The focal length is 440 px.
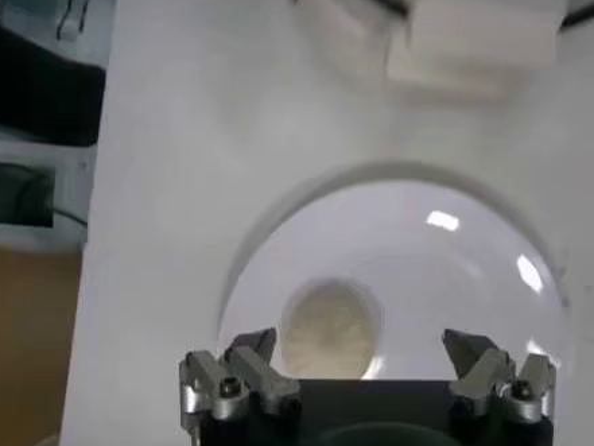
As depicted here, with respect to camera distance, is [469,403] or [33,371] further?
[33,371]

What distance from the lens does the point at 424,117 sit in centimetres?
40.7

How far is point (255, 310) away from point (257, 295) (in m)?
0.013

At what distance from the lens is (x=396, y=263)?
1.273 feet

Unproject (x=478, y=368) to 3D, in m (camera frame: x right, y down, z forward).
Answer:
(0.069, 0.055, 0.160)

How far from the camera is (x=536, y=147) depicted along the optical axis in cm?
40.0

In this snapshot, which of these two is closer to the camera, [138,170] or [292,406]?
[292,406]

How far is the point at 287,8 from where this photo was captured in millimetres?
424

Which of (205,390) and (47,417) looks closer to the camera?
(205,390)

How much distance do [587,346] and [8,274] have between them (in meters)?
1.243

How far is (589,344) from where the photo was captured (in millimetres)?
380

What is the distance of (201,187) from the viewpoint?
0.411 m

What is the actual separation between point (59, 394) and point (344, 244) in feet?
3.526

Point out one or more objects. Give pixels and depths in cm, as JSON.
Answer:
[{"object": "bun", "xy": [329, 330], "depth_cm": 38.6}, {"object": "plate", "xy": [470, 239], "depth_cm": 37.6}]

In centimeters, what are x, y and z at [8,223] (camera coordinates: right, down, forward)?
(-56.9, 0.1, 93.1)

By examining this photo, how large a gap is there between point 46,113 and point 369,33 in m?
0.732

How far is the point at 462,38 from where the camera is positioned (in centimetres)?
26.9

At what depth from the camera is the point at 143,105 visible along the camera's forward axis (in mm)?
422
